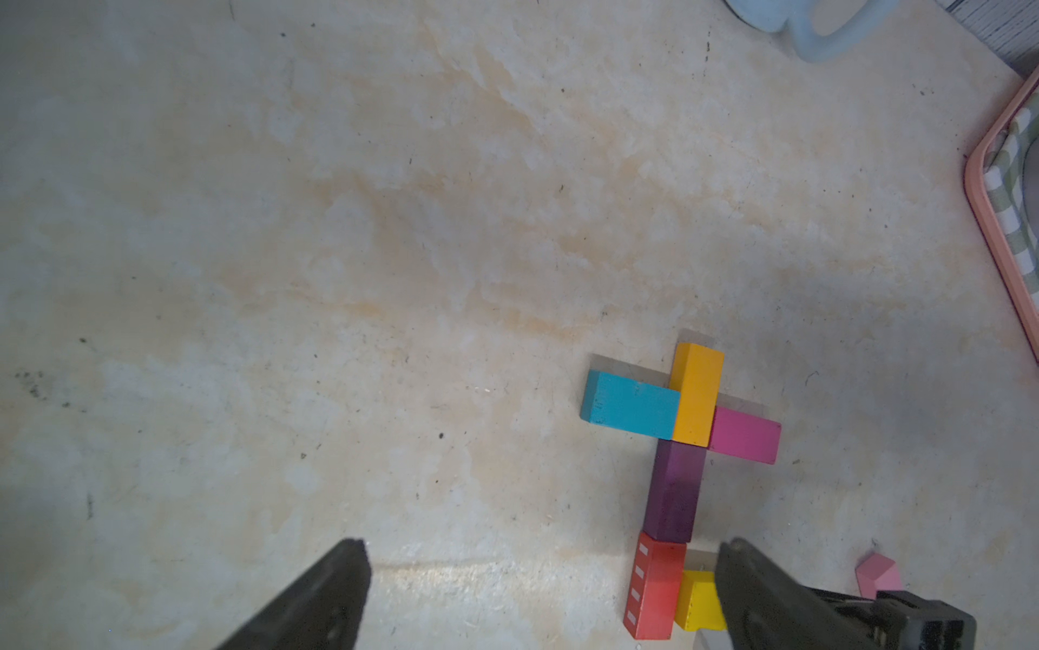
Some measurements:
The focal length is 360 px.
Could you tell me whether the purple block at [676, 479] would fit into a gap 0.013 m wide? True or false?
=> false
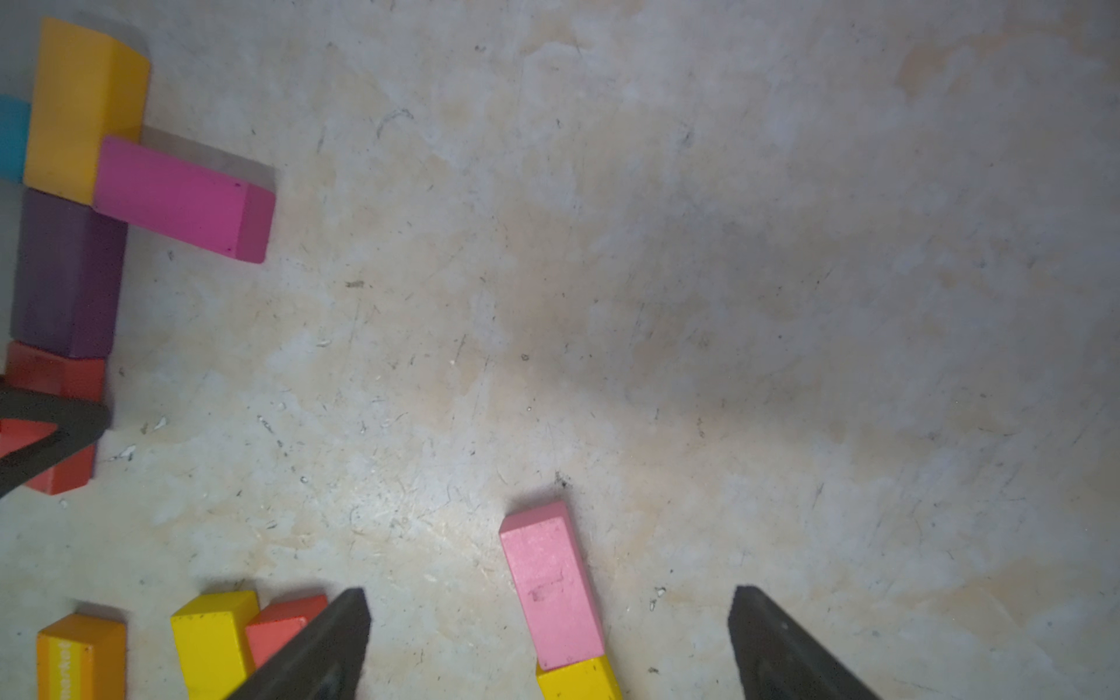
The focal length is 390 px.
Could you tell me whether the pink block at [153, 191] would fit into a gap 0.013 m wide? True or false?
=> false
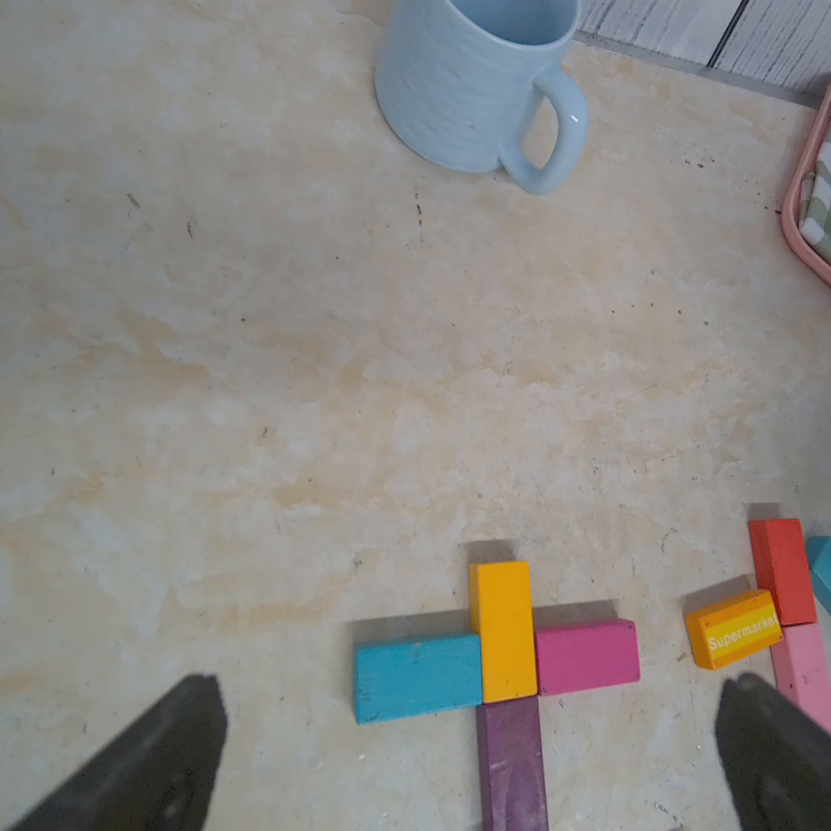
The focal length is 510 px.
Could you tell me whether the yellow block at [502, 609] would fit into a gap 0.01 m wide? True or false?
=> false
